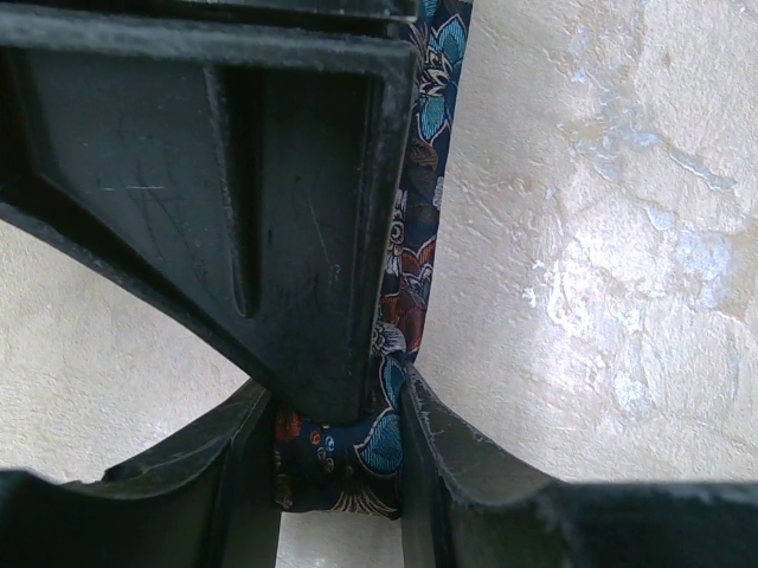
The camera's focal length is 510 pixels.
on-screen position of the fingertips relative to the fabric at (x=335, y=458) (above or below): Above.
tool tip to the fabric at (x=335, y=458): 28 millimeters.
